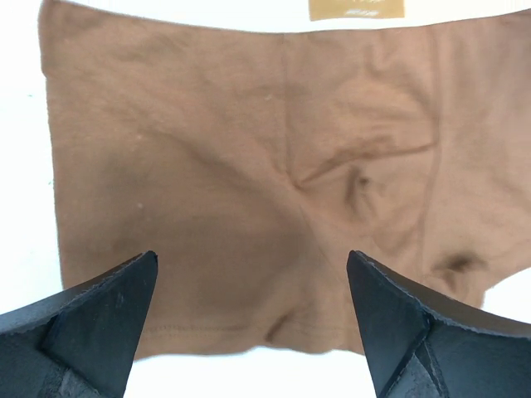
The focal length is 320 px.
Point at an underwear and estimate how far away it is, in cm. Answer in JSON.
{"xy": [251, 157], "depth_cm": 17.4}
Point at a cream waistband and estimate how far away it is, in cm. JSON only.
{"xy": [251, 16], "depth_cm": 16.0}
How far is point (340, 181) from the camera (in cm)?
19.1
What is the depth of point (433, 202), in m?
0.213
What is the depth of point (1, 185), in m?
0.146
